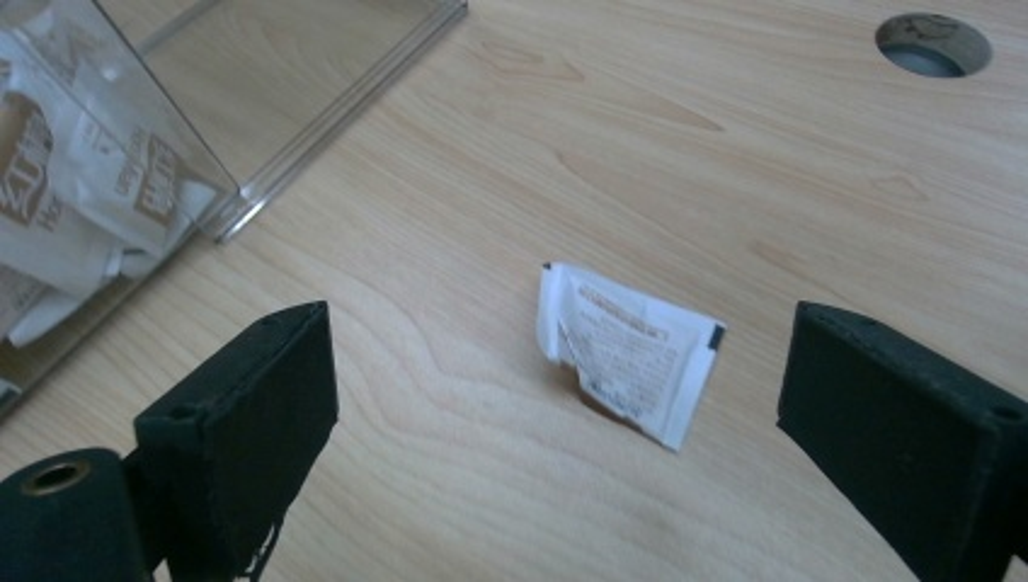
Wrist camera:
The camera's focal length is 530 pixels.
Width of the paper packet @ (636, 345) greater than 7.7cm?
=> no
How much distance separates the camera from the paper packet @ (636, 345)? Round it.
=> ~18cm
